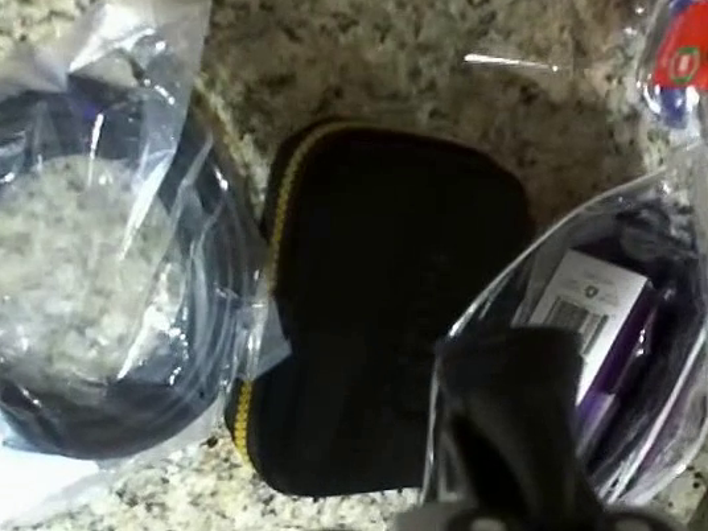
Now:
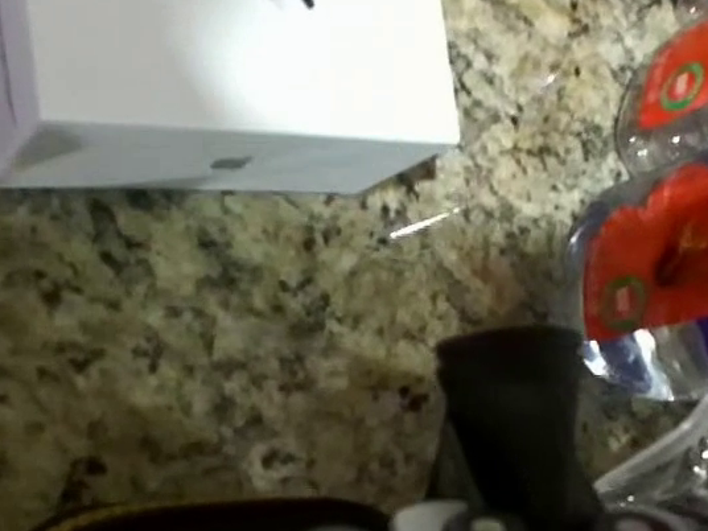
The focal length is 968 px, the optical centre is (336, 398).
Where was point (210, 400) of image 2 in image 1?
[409, 67]
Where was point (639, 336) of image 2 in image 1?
[689, 91]
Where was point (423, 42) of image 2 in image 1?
out of view
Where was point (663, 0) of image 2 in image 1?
out of view
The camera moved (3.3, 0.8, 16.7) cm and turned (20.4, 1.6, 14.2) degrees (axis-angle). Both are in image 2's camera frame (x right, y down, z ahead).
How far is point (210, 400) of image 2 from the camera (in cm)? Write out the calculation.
Same point in image 1: (409, 67)
Lens distortion: small
With the camera's turn undone = (409, 67) rotated by (-20.4, -1.6, -14.2) degrees = (341, 417)
Disparity in x = 341 - 210 = 131 px
Pixels from centre = 341 - 336 = 5 px
Depth = (focal length · move right - pixels from centre · move ahead) / disparity = (968 · 3.3 - 5 · 16.7) / 131 = (3194.4 - 83.5) / 131 = 3110.9 / 131 = 23.7 cm
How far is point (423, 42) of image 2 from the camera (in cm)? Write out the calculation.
Same point in image 1: out of view, so can't triangulate
Estimated depth ≈ 22.3 cm
